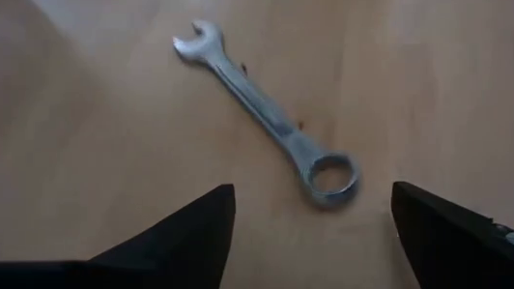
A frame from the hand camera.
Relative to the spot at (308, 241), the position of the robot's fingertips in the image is higher.
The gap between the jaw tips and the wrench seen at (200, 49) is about 11.7 cm.
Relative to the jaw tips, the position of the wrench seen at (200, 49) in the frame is higher.
